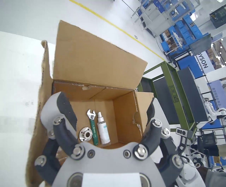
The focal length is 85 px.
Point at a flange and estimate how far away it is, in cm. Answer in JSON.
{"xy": [85, 135], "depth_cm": 32.8}
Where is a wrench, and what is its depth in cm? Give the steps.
Location: (92, 126)
Edge pixels: (90, 109), (97, 144)
Size in pixels = √((97 - 90)² + (144 - 109)²) = 36 px
True size ≈ 15.1 cm
Distance = focal length × true size / size in pixels = 85 × 15.1 / 36 = 35.7 cm
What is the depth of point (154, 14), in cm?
285.9
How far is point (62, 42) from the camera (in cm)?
16.9
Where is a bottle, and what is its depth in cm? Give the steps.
Location: (102, 130)
Edge pixels: (98, 112), (106, 143)
Size in pixels = √((106 - 98)² + (143 - 112)²) = 32 px
True size ≈ 13.3 cm
Distance = focal length × true size / size in pixels = 85 × 13.3 / 32 = 35.3 cm
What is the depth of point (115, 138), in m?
0.424
